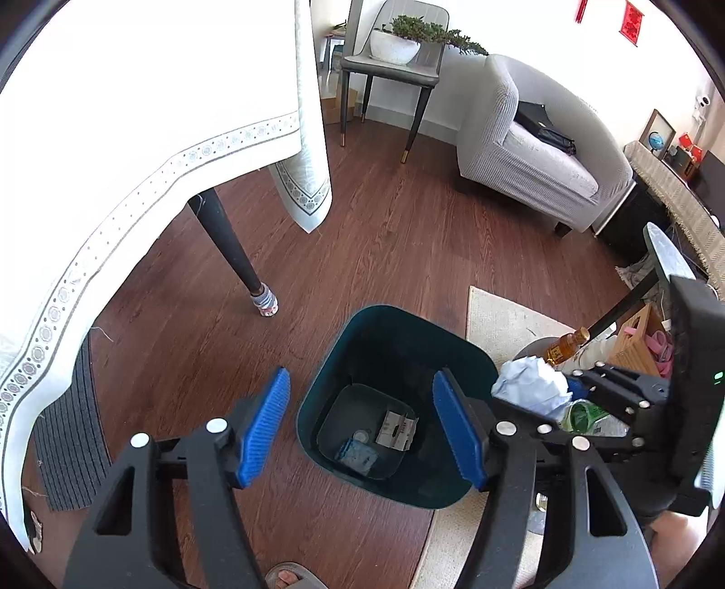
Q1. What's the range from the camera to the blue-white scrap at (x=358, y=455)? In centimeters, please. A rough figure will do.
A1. about 47 cm

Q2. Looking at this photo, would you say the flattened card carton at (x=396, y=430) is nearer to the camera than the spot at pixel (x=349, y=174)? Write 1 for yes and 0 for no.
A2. 1

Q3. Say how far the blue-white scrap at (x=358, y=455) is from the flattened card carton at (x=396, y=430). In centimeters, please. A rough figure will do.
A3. about 10 cm

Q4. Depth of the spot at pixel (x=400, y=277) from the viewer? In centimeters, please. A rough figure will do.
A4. about 77 cm

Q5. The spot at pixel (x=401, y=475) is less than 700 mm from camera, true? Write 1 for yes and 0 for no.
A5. 1

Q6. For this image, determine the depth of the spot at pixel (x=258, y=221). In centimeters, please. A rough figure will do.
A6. about 81 cm

